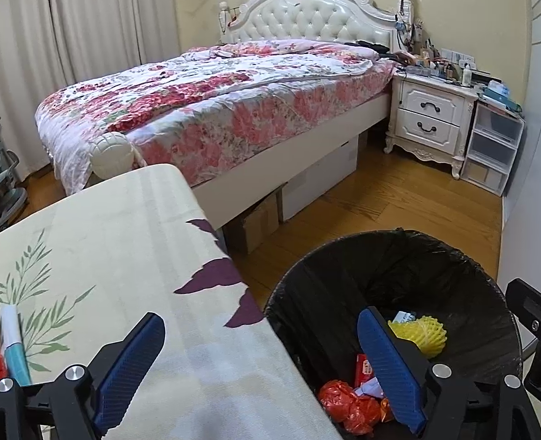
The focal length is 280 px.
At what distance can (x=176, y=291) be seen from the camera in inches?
7.15

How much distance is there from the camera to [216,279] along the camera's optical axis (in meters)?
0.192

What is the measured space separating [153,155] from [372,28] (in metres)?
1.918

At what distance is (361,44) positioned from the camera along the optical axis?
155.6cm

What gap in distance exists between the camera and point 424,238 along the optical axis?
297 mm

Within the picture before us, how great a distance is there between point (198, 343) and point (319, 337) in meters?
0.163

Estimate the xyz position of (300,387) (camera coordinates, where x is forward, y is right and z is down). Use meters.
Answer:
(0.133, 0.017, 0.090)

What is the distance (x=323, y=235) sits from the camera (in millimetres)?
1159

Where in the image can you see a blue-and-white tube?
(14,344)

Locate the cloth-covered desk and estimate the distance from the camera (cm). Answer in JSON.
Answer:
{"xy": [129, 253], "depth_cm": 21.3}

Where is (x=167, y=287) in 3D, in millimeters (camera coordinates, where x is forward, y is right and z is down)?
(185, -73, 47)

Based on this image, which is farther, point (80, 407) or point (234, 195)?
point (234, 195)

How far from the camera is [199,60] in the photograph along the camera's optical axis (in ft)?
6.173

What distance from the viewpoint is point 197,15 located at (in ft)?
8.405

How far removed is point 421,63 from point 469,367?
1877 mm

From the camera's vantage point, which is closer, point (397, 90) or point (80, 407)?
point (80, 407)

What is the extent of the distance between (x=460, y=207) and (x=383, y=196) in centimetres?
45.5

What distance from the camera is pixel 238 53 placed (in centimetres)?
162.9

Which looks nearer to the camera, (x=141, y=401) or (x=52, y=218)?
(x=141, y=401)
